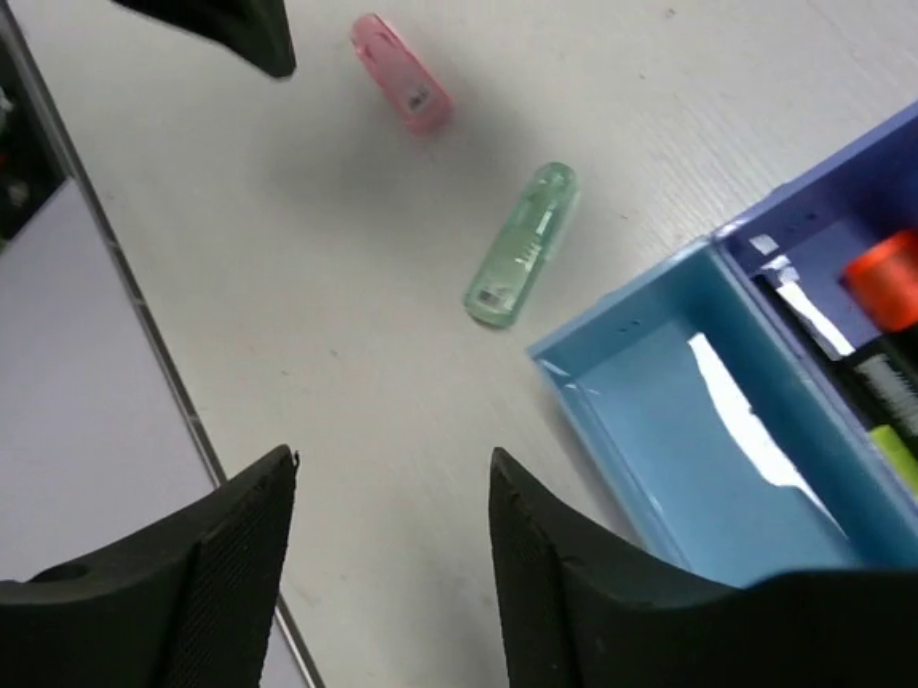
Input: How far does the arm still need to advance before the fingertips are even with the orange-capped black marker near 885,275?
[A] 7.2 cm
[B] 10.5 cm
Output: B
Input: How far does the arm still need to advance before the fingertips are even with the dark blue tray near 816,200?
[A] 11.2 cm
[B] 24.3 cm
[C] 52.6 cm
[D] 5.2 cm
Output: A
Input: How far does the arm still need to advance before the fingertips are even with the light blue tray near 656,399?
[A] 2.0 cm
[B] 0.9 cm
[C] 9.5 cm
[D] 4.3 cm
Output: C
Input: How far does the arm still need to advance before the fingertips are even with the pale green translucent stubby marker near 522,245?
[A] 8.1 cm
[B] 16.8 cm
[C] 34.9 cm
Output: B
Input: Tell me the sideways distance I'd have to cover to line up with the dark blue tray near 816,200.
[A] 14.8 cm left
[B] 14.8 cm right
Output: B
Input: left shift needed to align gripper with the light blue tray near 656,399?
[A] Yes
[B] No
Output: B
